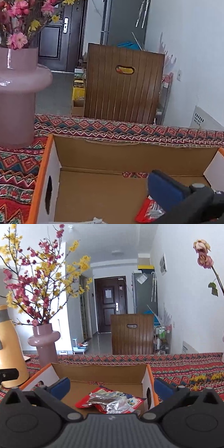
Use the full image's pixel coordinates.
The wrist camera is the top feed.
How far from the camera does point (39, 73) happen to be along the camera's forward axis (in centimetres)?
42.1

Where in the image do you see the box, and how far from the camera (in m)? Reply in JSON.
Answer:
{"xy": [43, 181], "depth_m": 0.266}

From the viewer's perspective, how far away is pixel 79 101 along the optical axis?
89.47 inches

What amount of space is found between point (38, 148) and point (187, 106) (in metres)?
1.520

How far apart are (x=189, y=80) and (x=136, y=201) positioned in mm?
1577

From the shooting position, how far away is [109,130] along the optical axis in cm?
60.9

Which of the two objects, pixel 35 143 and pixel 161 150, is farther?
pixel 35 143

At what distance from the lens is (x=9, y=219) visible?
26.8cm

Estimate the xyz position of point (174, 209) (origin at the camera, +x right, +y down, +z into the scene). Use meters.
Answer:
(0.024, 0.035, 0.079)

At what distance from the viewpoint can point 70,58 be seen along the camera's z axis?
470.3 centimetres

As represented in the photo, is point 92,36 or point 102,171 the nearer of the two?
point 102,171

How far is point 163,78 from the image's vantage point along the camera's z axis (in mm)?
2167

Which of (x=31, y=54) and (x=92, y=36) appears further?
(x=92, y=36)

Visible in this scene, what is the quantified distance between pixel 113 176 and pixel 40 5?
32.7 centimetres

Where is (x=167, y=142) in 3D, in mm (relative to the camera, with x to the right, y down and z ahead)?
(144, 78, 594)

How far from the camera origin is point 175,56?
2.076 metres

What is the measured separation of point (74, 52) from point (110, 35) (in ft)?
6.036

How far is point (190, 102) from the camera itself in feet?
5.647
